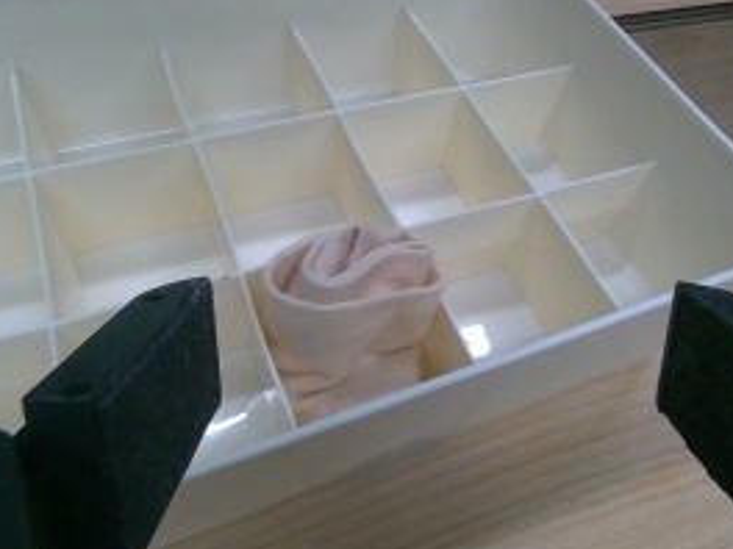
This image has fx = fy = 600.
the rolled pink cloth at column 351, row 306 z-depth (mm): 172
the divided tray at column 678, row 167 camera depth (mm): 232
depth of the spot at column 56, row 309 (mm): 187
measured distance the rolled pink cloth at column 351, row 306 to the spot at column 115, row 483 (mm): 110
